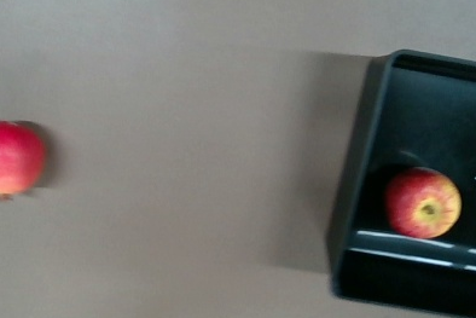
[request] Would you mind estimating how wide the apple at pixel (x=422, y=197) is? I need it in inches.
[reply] Somewhere near 2.8in.
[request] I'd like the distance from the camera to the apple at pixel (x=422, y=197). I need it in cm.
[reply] Somewhere near 46.5cm.
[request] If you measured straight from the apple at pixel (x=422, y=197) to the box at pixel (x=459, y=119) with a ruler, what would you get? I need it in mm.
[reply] Just about 110mm.
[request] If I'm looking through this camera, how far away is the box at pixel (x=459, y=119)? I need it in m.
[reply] Close to 0.507m.
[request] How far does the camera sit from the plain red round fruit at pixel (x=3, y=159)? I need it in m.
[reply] Looks like 0.476m.
